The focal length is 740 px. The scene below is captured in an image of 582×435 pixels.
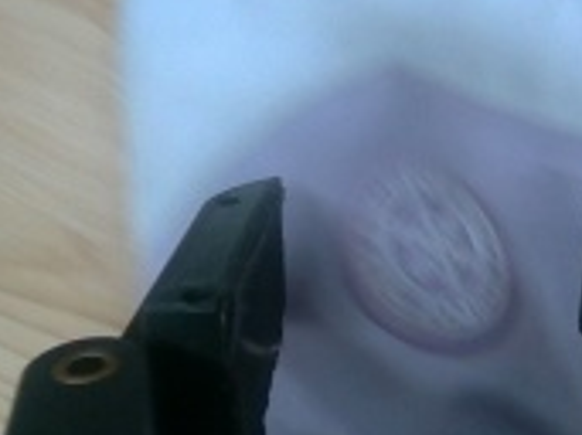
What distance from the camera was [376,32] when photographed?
0.14 m

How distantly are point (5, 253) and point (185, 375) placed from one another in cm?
10.5

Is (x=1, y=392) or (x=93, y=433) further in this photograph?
(x=1, y=392)

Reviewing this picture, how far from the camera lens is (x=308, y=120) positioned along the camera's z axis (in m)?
0.13

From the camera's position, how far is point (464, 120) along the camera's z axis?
132 mm

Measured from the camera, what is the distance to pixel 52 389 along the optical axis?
0.07 meters

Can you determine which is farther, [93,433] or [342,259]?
[342,259]

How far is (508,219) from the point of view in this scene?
5.18 inches

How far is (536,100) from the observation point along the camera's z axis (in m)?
0.13

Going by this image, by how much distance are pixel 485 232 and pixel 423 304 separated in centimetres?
1.8

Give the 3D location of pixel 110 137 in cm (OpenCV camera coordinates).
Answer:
(-4.0, -1.8, 17.0)

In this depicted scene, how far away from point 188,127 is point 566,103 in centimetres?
6.7

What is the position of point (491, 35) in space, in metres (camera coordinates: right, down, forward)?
(0.038, -0.034, 0.136)

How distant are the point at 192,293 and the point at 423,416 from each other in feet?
0.18

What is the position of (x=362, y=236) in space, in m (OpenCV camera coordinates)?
(0.013, 0.003, 0.131)

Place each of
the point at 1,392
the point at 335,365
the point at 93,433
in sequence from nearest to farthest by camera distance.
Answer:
the point at 93,433 < the point at 335,365 < the point at 1,392

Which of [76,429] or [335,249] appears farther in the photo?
[335,249]

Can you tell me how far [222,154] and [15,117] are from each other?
0.07 m

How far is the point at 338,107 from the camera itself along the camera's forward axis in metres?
0.13

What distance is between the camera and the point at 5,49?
18.3 centimetres

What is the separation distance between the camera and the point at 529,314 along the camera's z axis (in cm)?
12.4

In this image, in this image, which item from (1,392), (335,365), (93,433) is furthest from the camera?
(1,392)

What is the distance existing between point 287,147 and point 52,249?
0.197 feet
